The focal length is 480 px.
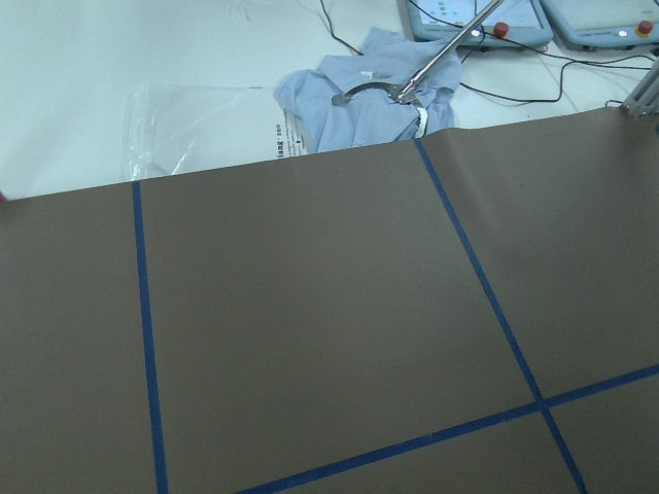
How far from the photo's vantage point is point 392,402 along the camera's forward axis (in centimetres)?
51.3

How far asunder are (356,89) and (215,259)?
433 millimetres

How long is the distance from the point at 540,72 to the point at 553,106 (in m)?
0.09

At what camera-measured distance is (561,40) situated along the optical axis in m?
0.97

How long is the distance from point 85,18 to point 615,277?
97.2 cm

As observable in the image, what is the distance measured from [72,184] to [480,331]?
1.958 ft

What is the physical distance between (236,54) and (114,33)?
22.0 centimetres

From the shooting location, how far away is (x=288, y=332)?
0.54m

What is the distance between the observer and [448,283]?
1.938ft

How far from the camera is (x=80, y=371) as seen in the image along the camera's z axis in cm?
50.2

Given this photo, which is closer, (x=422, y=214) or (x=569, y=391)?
(x=569, y=391)

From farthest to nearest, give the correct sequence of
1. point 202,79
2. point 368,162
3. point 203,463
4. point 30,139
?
1. point 202,79
2. point 30,139
3. point 368,162
4. point 203,463

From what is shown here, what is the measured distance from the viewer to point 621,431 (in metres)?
0.52

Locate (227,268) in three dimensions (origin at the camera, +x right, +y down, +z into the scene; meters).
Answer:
(-0.124, 0.022, 0.575)

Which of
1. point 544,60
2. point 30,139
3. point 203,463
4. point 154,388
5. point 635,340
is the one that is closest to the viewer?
point 203,463

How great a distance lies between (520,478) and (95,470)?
41.9 centimetres

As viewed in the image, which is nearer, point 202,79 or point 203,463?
point 203,463

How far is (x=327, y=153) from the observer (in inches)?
26.53

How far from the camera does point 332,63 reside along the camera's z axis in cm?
87.2

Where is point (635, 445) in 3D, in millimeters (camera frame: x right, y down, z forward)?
(328, 210, 510)

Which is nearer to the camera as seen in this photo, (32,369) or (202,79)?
(32,369)

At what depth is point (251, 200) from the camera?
2.057ft

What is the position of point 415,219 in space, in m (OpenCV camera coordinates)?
(0.113, -0.040, 0.634)
